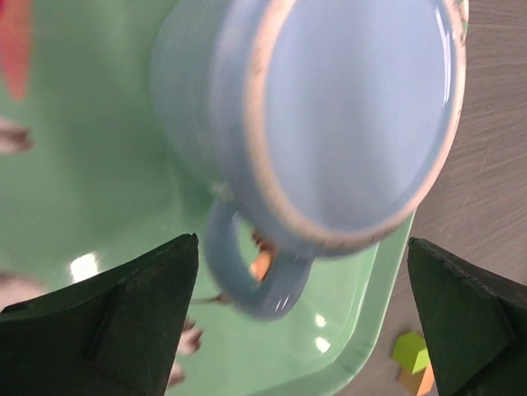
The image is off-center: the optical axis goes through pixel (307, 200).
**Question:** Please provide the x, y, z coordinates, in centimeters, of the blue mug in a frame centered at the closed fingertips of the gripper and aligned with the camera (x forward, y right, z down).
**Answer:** (-6.0, 0.2, -4.6)

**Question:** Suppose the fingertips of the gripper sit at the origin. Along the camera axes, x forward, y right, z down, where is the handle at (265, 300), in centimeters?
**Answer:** (-2.2, -1.3, 1.8)

